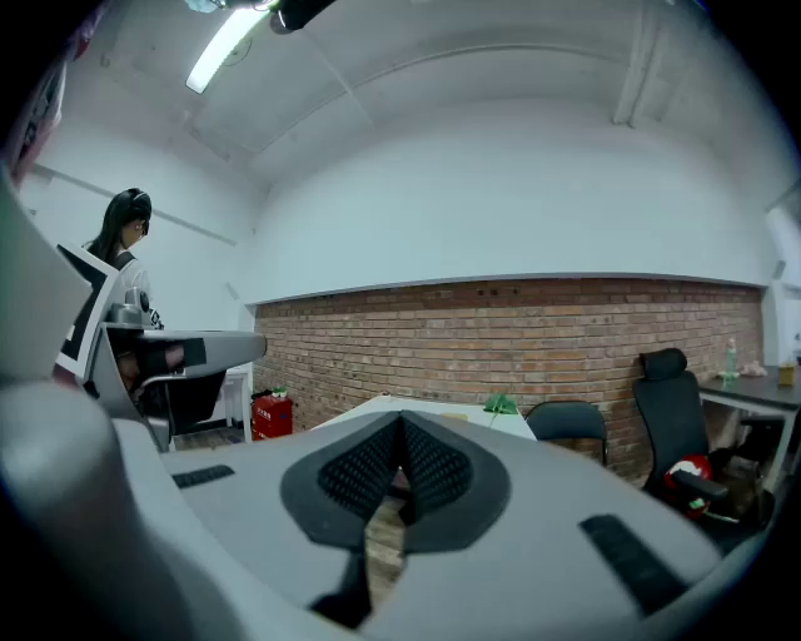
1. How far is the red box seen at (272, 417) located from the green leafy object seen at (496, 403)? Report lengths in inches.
~64.3 inches
